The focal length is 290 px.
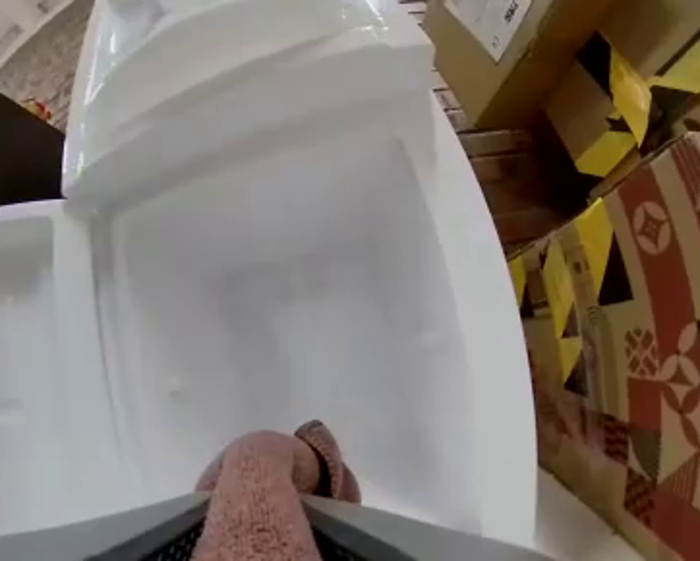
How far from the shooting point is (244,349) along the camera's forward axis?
330 millimetres

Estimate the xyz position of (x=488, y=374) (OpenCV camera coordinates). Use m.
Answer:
(0.085, 0.052, 0.171)

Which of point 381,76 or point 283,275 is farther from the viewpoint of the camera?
point 283,275

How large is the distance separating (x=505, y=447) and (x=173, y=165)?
0.985ft

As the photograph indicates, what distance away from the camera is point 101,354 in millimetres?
157

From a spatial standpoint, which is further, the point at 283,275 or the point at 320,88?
the point at 283,275

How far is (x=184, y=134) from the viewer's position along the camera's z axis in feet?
0.598

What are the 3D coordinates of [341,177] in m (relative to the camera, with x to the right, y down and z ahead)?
(-0.005, -0.085, 0.244)

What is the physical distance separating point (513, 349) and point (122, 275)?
28.2 cm

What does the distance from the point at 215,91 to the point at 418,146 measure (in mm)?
141

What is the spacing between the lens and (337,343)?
338 millimetres

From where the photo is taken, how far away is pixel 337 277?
1.149 feet

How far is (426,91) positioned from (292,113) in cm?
9.8

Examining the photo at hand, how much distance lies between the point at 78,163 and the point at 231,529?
27.5 centimetres

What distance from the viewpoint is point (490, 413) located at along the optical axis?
16.7 cm

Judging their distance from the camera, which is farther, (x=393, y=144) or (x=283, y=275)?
(x=283, y=275)

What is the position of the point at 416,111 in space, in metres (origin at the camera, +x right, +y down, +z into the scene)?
(0.052, -0.120, 0.208)

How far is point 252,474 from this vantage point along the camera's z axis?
0.237 feet

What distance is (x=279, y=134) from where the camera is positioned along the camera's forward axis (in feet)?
0.676

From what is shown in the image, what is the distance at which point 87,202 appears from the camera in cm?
18.0

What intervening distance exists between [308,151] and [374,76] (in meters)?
0.071
